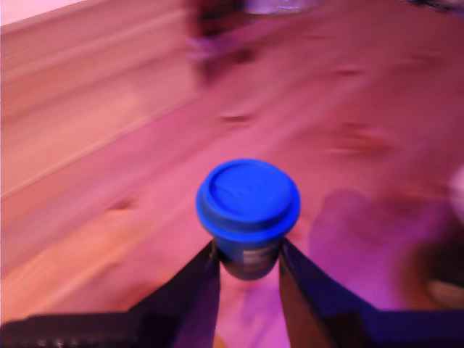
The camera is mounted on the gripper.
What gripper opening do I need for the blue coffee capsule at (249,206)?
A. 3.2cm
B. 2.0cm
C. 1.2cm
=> A
